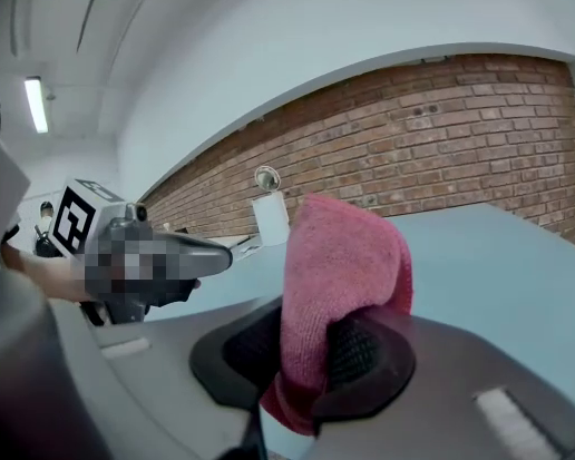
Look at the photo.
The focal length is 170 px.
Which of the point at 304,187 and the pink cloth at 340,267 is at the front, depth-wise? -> The pink cloth at 340,267 sits closer.
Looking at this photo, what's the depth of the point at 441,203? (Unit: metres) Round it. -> 0.55 m from the camera.
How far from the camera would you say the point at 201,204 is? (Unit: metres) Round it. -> Maybe 1.38 m.
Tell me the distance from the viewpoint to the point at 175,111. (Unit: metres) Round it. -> 1.08 m, roughly.
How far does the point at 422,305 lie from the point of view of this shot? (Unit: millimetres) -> 209 mm from the camera.
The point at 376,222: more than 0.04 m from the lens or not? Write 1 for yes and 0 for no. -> 1
